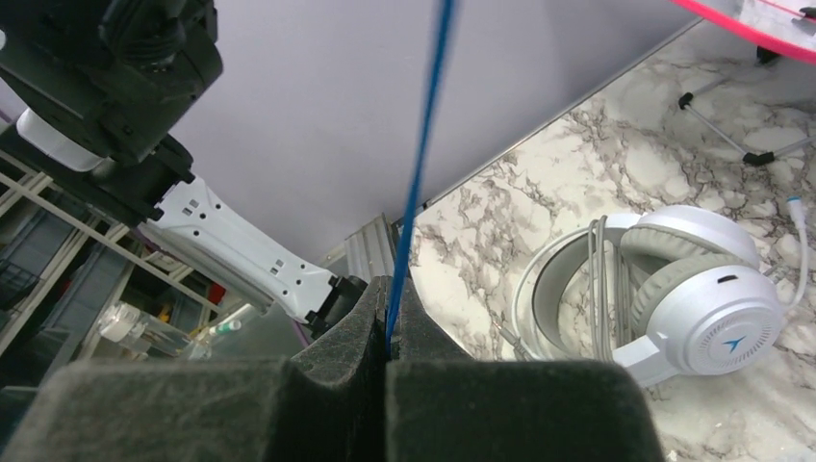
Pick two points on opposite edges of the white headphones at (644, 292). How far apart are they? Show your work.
True size: about 15.5 cm
Opposite edges: (632, 213), (658, 381)
Apparent size = sqrt((658 - 632)^2 + (381 - 213)^2) = 170 px
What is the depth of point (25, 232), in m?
1.99
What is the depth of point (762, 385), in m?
0.33
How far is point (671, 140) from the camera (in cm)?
52.4
